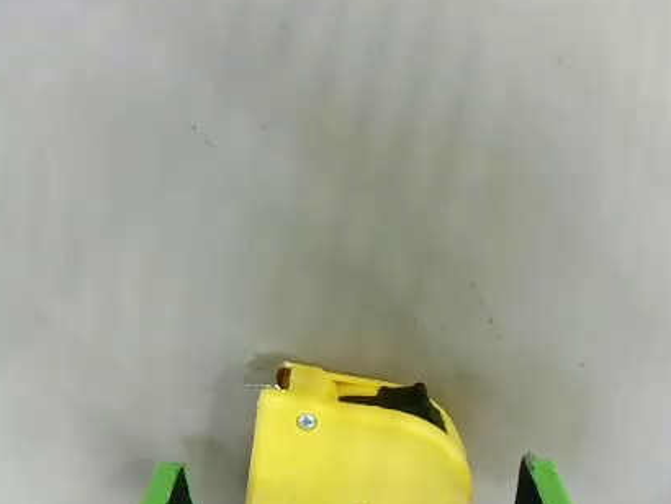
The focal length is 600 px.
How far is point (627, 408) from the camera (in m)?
0.156
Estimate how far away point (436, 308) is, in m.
0.145
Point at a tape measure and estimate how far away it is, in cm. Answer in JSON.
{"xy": [354, 488], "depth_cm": 13.5}
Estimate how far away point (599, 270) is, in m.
0.142
